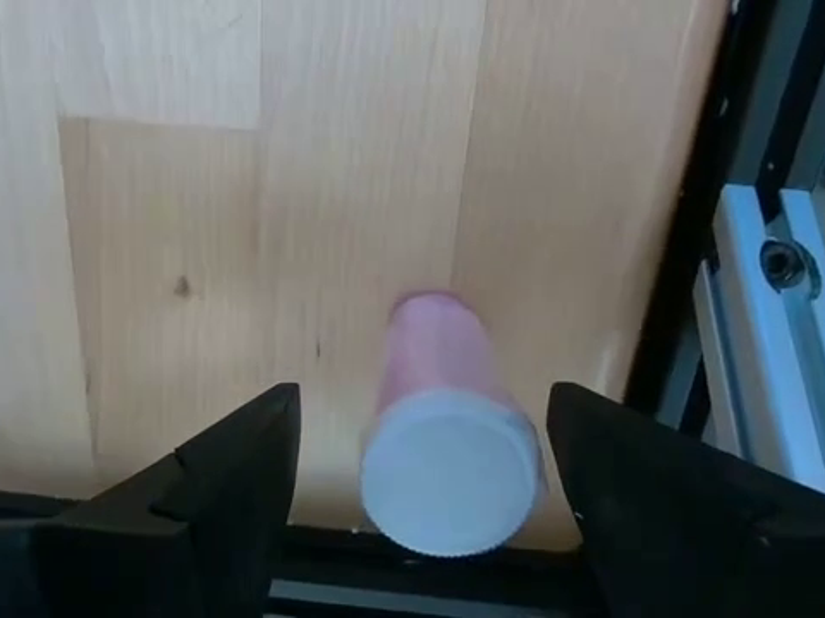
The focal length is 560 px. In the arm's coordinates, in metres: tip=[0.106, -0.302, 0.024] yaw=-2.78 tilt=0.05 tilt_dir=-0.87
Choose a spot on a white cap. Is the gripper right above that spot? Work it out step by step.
White cap: at (444, 428)
Spot straight below the gripper: (422, 411)
Error right in the picture ≈ 0.001 m
Error up in the picture ≈ 0.011 m (as if seen from straight overhead; perspective puts the point's pixel below the landing spot)
Picture right, in the arm's axes = (cos(yaw), sin(yaw)) = (cos(-2.78), sin(-2.78)) = (-0.935, -0.354)
Picture up, in the arm's axes = (-sin(yaw), cos(yaw)) = (0.354, -0.935)
Move = error right · picture right + error up · picture up = 0.001 · (-0.935, -0.354) + 0.011 · (0.354, -0.935) = (0.003, -0.011) m
Goal = tip + move = (0.106, -0.302) + (0.003, -0.011) = (0.109, -0.313) m
Distance to move = √(0.003² + (-0.011)²) = 0.011 m
Lined up (within 0.02 m)? 0.011 < 0.02, so yes
